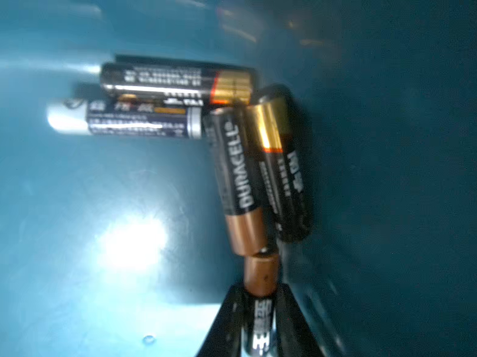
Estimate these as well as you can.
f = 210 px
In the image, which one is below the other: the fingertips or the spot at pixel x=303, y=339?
The spot at pixel x=303, y=339.

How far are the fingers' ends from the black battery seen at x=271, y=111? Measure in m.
~0.077 meters.

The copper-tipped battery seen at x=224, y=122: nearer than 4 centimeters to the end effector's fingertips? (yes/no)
No.

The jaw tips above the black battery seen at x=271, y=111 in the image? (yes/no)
No.

